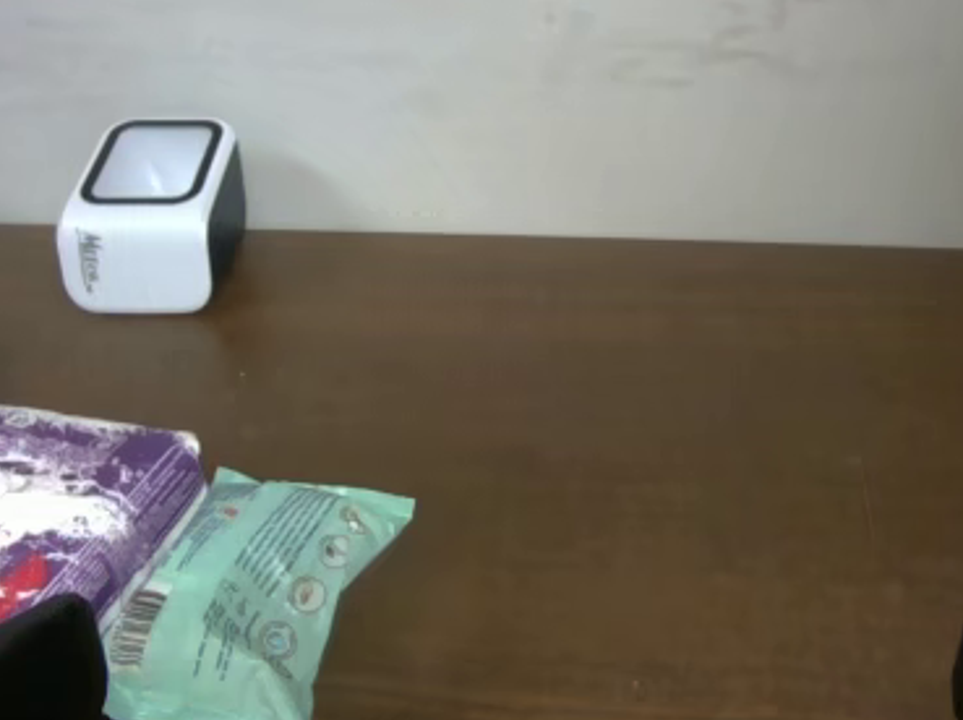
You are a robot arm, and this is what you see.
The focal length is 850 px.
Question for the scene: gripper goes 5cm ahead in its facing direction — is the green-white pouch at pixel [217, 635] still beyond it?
yes

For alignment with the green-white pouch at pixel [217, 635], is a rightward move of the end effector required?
no

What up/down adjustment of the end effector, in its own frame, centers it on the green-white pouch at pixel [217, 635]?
down 11.9cm

